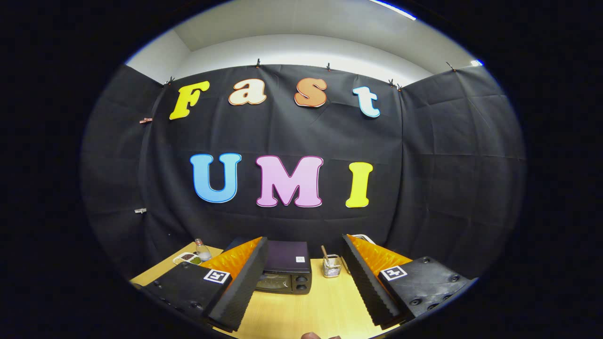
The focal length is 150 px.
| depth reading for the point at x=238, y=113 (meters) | 0.75 |
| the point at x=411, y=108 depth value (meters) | 0.78 |
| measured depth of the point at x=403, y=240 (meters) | 0.77 |
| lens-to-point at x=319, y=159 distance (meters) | 0.79 |
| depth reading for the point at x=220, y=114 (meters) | 0.74 |
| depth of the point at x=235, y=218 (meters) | 0.75 |
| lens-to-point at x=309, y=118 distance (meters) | 0.79 |
